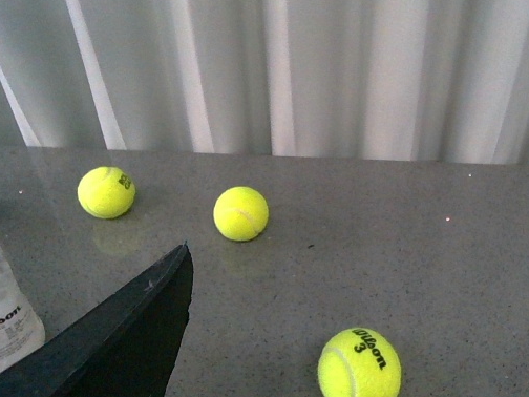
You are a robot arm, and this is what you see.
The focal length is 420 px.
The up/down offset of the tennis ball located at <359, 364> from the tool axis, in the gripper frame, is 220 millimetres down.
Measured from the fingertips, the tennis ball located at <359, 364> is 252 millimetres away.
